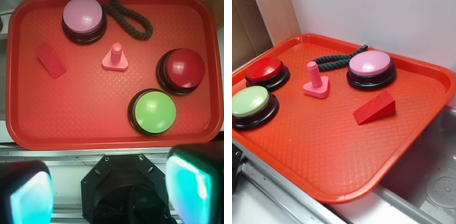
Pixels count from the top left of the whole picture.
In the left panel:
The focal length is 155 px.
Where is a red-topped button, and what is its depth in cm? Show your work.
Pixel: (183, 68)
Opposite edges: (184, 48), (184, 90)
Span in pixels = 90 - 48 = 42 px
Physical span ≈ 7.4 cm
Depth = focal length × physical span / span in pixels = 155 × 7.4 / 42 = 27.3 cm
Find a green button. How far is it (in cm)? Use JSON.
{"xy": [154, 110], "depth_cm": 26.0}
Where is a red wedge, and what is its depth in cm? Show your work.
Pixel: (50, 60)
Opposite edges: (40, 45), (60, 75)
Span in pixels = √((60 - 40)² + (75 - 45)²) = 36 px
Physical span ≈ 6.6 cm
Depth = focal length × physical span / span in pixels = 155 × 6.6 / 36 = 28.4 cm
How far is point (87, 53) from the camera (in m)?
0.30
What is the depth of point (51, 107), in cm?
29.3
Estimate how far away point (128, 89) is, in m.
0.29
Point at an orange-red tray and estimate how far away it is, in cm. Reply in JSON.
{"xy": [86, 126], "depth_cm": 29.3}
